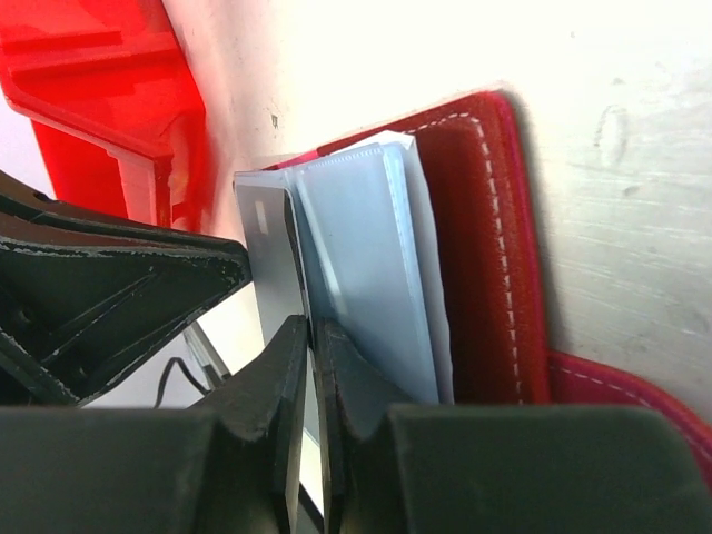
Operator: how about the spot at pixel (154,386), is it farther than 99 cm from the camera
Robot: no
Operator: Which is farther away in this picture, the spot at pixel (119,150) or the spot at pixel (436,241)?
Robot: the spot at pixel (119,150)
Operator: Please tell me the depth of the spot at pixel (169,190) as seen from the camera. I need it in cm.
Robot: 23.4 cm
